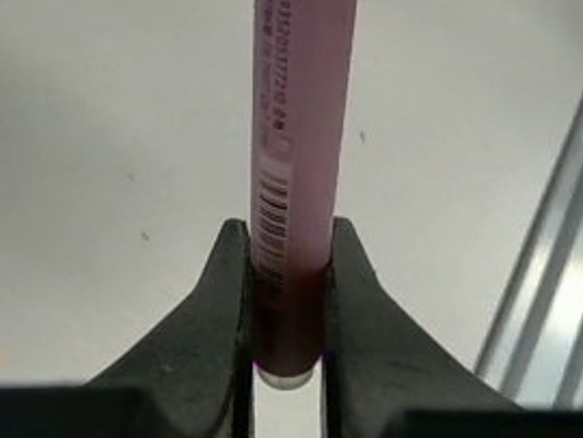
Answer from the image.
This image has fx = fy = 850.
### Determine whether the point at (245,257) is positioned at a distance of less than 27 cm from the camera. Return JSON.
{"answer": true}

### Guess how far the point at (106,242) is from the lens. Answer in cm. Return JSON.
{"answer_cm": 28.0}

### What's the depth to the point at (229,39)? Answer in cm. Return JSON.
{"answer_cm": 30.9}

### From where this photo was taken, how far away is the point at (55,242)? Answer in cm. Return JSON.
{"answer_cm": 27.1}

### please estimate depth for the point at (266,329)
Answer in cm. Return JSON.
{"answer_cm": 12.3}

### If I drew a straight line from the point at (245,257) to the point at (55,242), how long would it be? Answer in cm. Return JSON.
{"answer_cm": 16.4}

